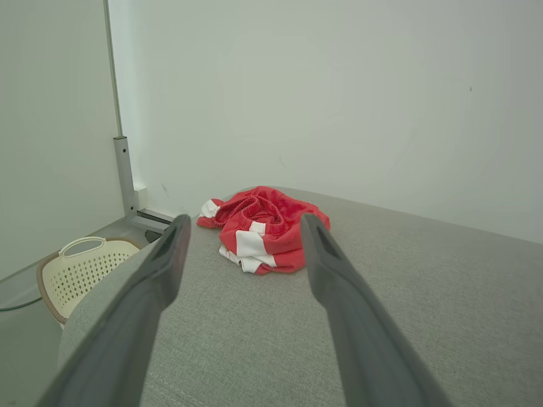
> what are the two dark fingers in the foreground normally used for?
gripping and picking things up
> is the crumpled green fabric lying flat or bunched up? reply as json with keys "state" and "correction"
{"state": "bunched up", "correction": "the fabric is red and white, not green"}
> Estimate how far from the lens the garment at pixel (263, 229) is. Answer in cm. No need to be exact. Just the number.
35
> How far is the garment at pixel (263, 229) from the point at (304, 327) (cm)? No need to be exact. Just the number.
13
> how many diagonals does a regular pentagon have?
a regular pentagon has five diagonals.
> Where along the depth axis is the point at (507, 213), counting from the camera (cm)? No need to be exact. Just the number.
65
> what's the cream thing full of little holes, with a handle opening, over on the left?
a plastic basket
